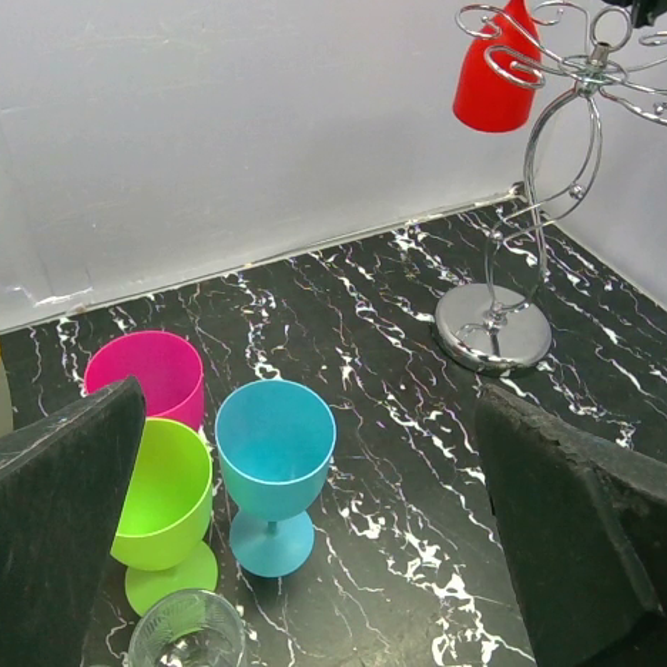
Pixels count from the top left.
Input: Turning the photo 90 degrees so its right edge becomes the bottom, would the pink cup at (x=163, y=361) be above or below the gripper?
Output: above
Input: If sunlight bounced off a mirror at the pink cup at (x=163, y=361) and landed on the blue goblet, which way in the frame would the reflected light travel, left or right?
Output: right
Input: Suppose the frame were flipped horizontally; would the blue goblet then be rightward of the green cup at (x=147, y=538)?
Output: no
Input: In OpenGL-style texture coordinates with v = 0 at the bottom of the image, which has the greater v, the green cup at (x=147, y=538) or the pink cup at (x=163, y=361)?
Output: the pink cup
